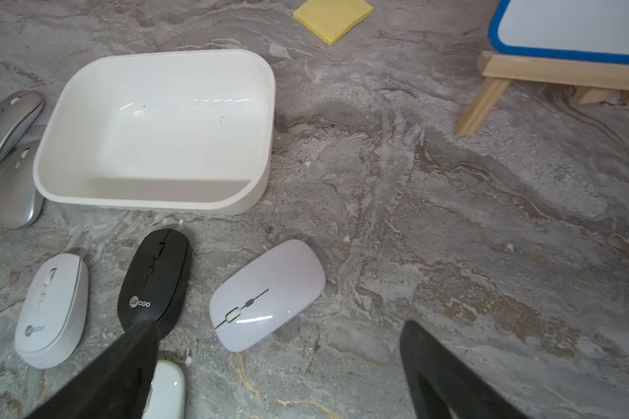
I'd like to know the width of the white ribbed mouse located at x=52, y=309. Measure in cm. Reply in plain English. The estimated width of the white ribbed mouse located at x=52, y=309 is 6.3 cm.
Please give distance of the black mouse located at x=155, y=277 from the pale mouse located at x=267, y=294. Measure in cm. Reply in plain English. The Euclidean distance from the black mouse located at x=155, y=277 to the pale mouse located at x=267, y=294 measures 10.8 cm.
